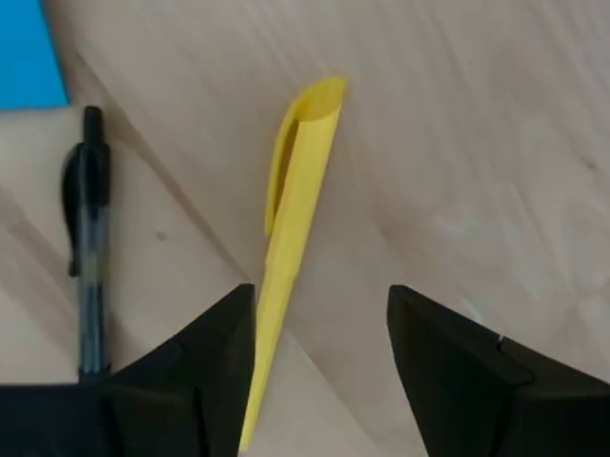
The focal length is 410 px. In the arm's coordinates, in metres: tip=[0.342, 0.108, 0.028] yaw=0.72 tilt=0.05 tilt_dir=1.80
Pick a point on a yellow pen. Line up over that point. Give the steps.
Yellow pen: at (298, 216)
Going straight down, the gripper lands at: (308, 252)
Error right in the picture ≈ -0.004 m
Error up in the picture ≈ 0.015 m
Picture right, in the arm's axes = (cos(yaw), sin(yaw)) = (cos(0.72), sin(0.72)) = (0.752, 0.659)
Picture up, in the arm's axes = (-sin(yaw), cos(yaw)) = (-0.659, 0.752)
Move = error right * picture right + error up * picture up = -0.004 * (0.752, 0.659) + 0.015 * (-0.659, 0.752) = (-0.013, 0.009) m
New position = tip + move = (0.342, 0.108) + (-0.013, 0.009) = (0.329, 0.117) m
Distance to move = sqrt((-0.013)^2 + 0.009^2) = 0.016 m
Lined up already (within 0.02 m)? 0.016 < 0.02, so yes
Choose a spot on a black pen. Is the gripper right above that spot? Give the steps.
Black pen: at (85, 254)
Going straight down, the gripper lands at: (308, 252)
Error right in the picture ≈ -0.075 m
Error up in the picture ≈ 0.001 m
Picture right, in the arm's axes = (cos(yaw), sin(yaw)) = (cos(0.72), sin(0.72)) = (0.752, 0.659)
Picture up, in the arm's axes = (-sin(yaw), cos(yaw)) = (-0.659, 0.752)
Move = error right * picture right + error up * picture up = -0.075 * (0.752, 0.659) + 0.001 * (-0.659, 0.752) = (-0.057, -0.049) m
New position = tip + move = (0.342, 0.108) + (-0.057, -0.049) = (0.285, 0.059) m
Distance to move = sqrt((-0.057)^2 + (-0.049)^2) = 0.075 m
Lined up (within 0.02 m)? 0.075 >= 0.02, so no
